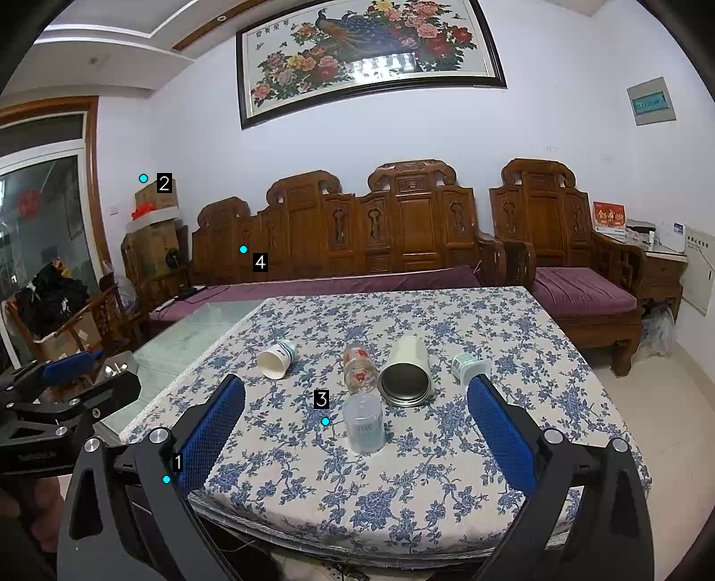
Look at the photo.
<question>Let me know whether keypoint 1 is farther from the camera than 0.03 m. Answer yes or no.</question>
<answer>Yes.</answer>
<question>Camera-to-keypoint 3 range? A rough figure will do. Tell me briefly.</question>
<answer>Keypoint 3 sits about 0.4 m away.</answer>
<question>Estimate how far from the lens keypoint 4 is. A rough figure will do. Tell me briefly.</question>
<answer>It's 1.8 m away.</answer>
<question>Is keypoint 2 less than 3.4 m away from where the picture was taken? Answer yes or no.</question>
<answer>Yes.</answer>
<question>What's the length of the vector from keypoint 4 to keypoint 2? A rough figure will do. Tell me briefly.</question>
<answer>Estimated: 1.5 m.</answer>
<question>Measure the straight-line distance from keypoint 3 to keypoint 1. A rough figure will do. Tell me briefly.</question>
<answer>0.4 m</answer>
